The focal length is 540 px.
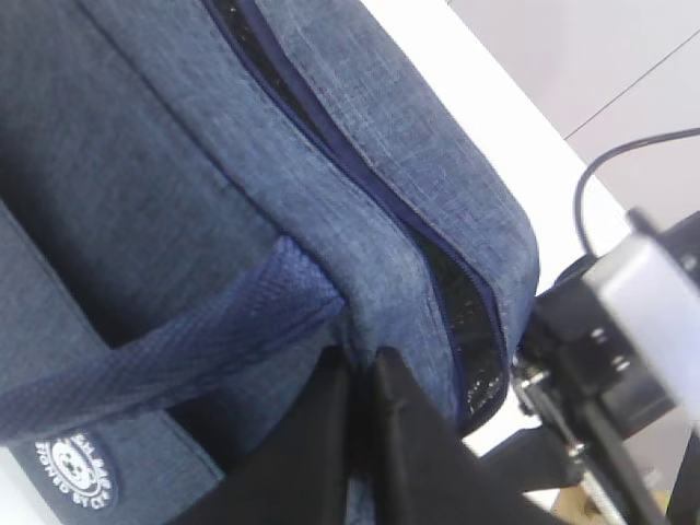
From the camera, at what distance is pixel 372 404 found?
9.7 centimetres

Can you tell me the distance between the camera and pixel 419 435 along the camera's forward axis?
0.267ft

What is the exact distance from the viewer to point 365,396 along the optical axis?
0.105m

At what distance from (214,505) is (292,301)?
4.4cm

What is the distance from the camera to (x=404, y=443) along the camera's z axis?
79 mm

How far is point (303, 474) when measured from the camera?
72 millimetres

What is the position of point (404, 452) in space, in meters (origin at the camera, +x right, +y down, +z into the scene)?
(0.008, 0.030, 0.077)

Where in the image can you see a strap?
(165, 350)

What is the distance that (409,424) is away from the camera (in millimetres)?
85

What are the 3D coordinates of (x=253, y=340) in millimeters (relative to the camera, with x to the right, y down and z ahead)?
(-18, 18, 102)

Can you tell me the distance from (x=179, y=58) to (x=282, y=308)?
0.062m

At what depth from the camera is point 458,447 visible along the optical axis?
0.258 feet

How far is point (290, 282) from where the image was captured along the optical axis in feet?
0.341

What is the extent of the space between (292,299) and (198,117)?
0.048 metres

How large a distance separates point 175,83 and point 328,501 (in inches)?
3.70

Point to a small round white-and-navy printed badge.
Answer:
(76, 473)
